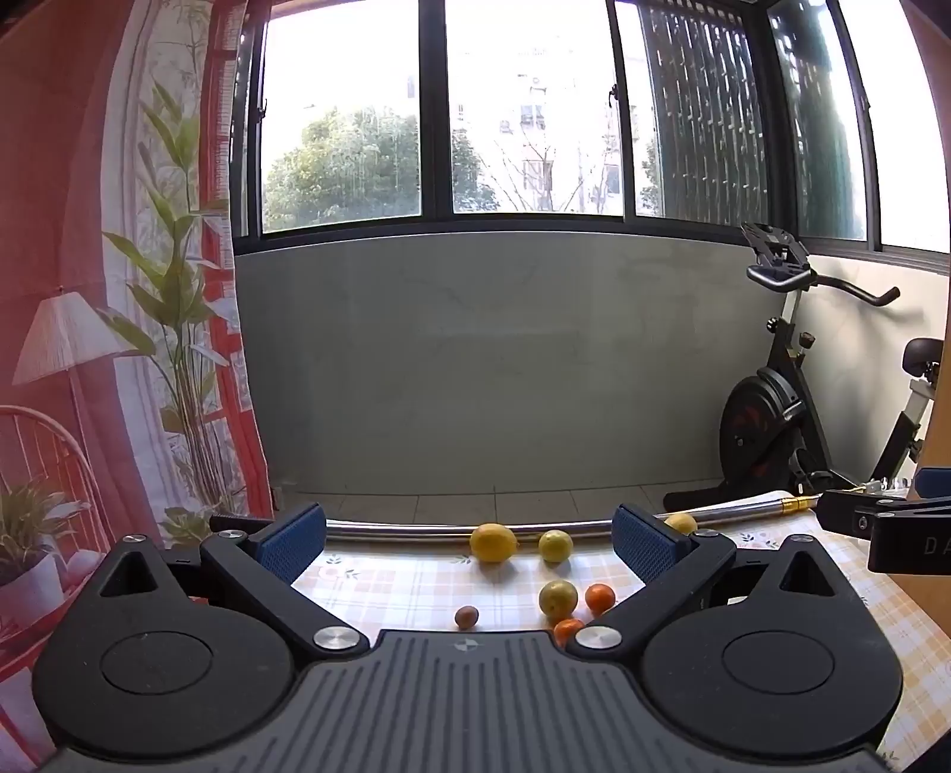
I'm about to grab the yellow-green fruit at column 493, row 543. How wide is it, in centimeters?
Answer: around 6.3 centimeters
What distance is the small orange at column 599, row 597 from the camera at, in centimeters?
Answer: around 47.2 centimeters
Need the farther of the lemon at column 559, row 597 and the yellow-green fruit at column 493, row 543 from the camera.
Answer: the yellow-green fruit
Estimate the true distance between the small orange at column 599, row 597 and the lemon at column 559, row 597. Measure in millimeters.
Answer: around 51 millimeters
